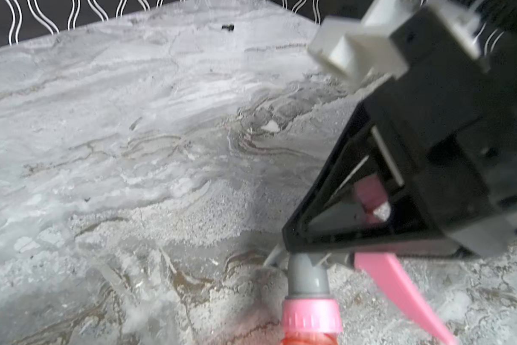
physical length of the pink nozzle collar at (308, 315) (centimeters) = 3.0
